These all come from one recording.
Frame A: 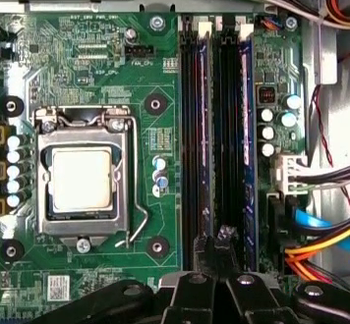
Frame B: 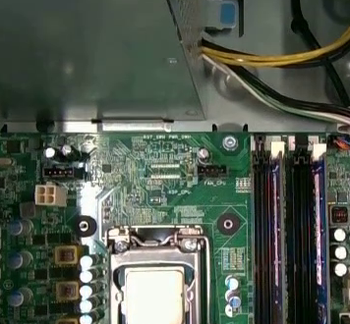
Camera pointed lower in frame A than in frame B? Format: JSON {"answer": "yes"}
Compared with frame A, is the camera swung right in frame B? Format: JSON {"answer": "no"}
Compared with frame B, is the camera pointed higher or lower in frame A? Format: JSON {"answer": "lower"}
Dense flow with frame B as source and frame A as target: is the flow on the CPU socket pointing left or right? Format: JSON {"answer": "left"}
